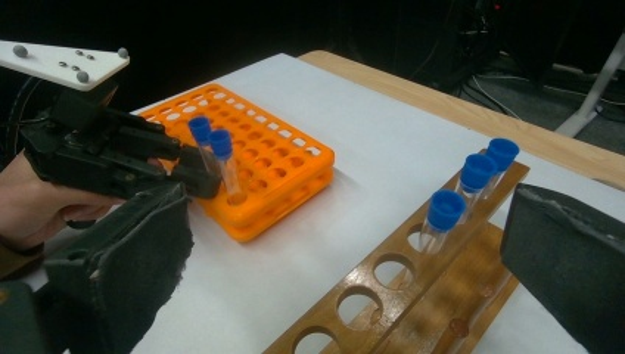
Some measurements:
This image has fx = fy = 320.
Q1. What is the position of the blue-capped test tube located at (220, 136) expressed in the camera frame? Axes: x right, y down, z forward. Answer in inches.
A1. (-2.7, -1.2, 9.3)

